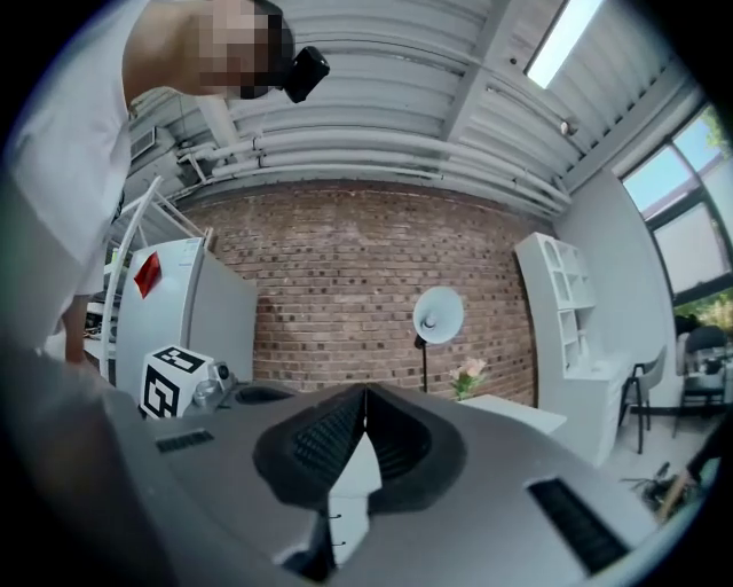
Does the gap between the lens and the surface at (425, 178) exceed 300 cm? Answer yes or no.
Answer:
No.
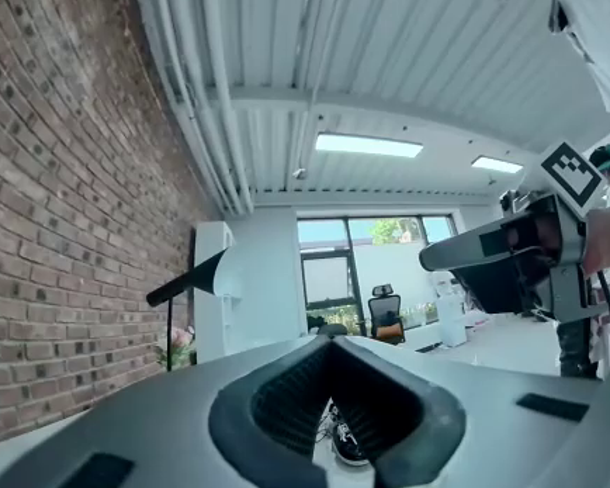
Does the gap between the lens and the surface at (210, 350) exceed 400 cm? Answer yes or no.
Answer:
No.
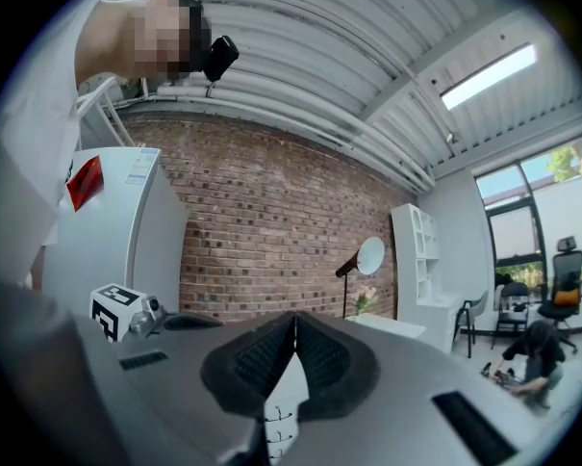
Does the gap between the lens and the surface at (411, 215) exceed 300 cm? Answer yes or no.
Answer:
No.
